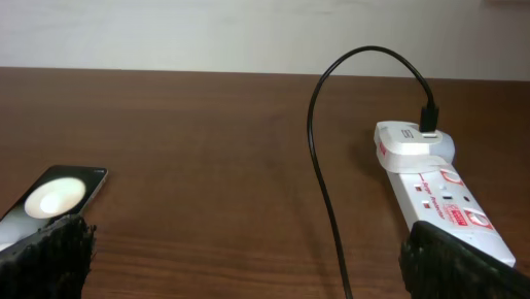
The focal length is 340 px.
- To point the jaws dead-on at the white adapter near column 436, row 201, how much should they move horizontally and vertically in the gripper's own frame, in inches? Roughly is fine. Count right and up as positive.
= [7, -5]
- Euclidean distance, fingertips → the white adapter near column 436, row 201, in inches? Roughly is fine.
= 11
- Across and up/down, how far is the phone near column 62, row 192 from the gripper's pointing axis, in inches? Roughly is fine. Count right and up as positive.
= [-8, -6]
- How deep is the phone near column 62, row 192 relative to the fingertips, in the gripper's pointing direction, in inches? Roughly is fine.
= 8
